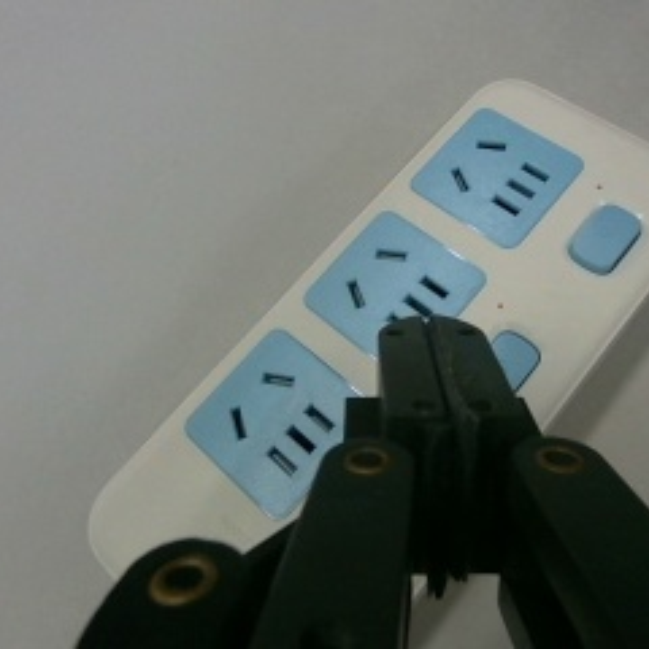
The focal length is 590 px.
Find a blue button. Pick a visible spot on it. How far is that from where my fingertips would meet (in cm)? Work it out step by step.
Where the fingertips would meet: at (428, 363), depth ≈ 11.4 cm
Blue button: at (604, 239), depth ≈ 14.2 cm
Ahead = object depth − fingertip depth = 14.2 − 11.4 = 2.8 cm
Right of the fingertips ≈ 4.5 cm
Down from the fingertips ≈ -2.8 cm
Total distance = √(ahead² + right² + down²) = √(2.8² + 4.5² + (-2.8)²) = 6.0 cm
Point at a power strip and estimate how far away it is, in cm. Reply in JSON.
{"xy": [523, 233], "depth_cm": 14.8}
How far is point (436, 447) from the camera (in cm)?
7.8
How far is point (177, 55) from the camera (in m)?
0.232
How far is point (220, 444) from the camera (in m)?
0.137
